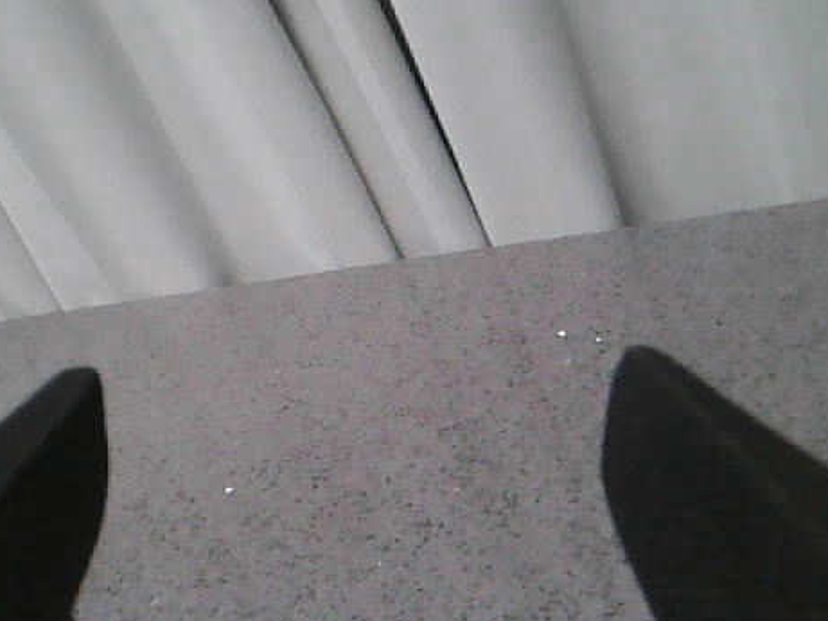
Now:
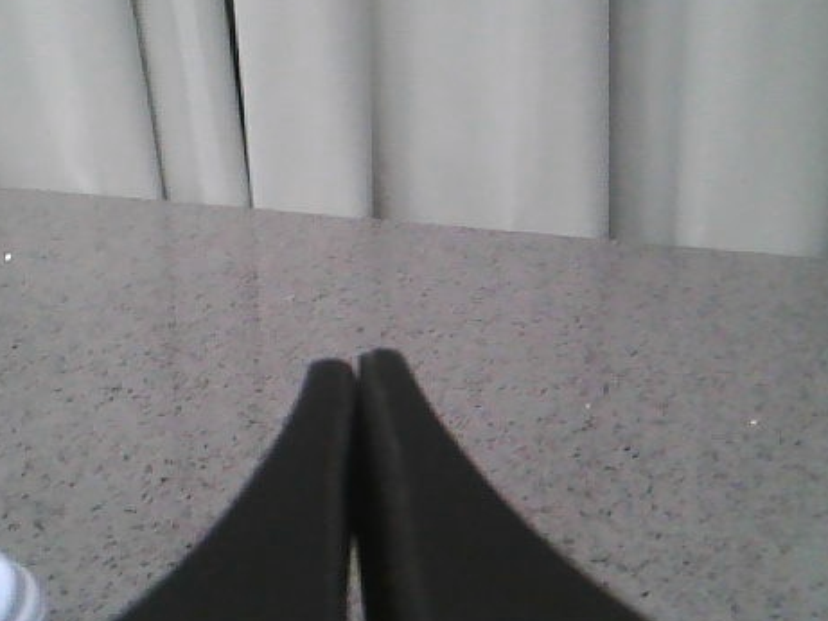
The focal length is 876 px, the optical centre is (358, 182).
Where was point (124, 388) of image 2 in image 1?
[439, 516]
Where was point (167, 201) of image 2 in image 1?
[405, 261]
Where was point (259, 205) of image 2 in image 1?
[498, 242]
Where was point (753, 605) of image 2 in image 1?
out of view
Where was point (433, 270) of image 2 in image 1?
[719, 282]
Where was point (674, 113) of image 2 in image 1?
out of view
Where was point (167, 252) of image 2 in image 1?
[425, 326]
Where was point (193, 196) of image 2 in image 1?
[427, 249]
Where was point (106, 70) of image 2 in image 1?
[308, 153]
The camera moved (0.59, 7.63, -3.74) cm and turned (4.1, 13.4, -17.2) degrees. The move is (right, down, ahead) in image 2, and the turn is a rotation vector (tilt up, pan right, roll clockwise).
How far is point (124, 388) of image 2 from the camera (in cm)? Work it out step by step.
In image 1: (439, 516)
Lens distortion: small
Without the rotation = (439, 516) rotated by (-4.1, -13.4, 17.2) degrees = (117, 575)
Parallax in y = 575 - 388 = 187 px
Pixels from centre = 575 - 182 = 393 px
Depth = (focal length * move down - pixels from centre * move ahead) / parallax = (876 * 7.63 - 393 * (-3.74)) / 187 = (6683.88 - (-1469.82)) / 187 = 8153.7 / 187 = 43.6 cm
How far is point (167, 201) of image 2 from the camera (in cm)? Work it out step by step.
In image 1: (405, 261)
Lens distortion: small
Without the rotation = (405, 261) rotated by (-4.1, -13.4, 17.2) degrees = (165, 306)
Parallax in y = 306 - 201 = 105 px
Pixels from centre = 306 - 182 = 124 px
Depth = (focal length * move down - pixels from centre * move ahead) / parallax = (876 * 7.63 - 124 * (-3.74)) / 105 = (6683.88 - (-463.76)) / 105 = 7147.64 / 105 = 68.1 cm
